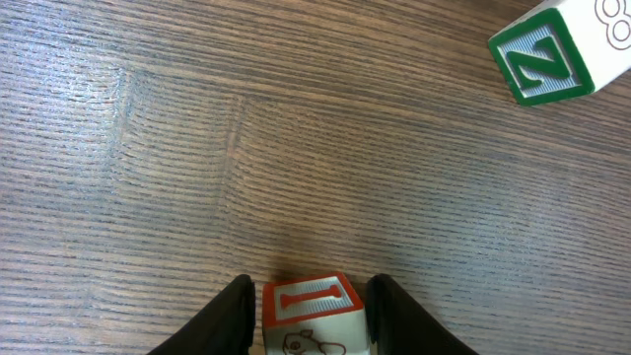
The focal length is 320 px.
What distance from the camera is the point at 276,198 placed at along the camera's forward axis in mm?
115

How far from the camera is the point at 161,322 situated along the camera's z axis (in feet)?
0.364

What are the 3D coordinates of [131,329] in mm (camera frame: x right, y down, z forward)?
(-64, 52, 110)

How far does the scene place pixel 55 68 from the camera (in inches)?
3.99

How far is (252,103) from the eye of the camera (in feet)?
0.366

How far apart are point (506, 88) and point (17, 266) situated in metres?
0.185

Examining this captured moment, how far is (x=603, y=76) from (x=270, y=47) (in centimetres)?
10.6

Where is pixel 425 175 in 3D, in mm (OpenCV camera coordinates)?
(42, -1, 123)

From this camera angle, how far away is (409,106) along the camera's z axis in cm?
12.0

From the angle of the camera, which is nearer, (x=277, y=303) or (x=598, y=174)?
(x=277, y=303)

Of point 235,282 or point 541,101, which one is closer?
point 235,282

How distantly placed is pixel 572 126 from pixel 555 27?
0.179 ft

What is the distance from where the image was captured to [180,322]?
0.367 feet

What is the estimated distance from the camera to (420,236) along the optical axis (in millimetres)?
124

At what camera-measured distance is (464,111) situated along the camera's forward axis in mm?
124

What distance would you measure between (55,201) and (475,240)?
15.2 centimetres

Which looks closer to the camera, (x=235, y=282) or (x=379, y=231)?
(x=235, y=282)

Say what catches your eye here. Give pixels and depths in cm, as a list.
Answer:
- red-marked cube (311, 308): 9.4 cm
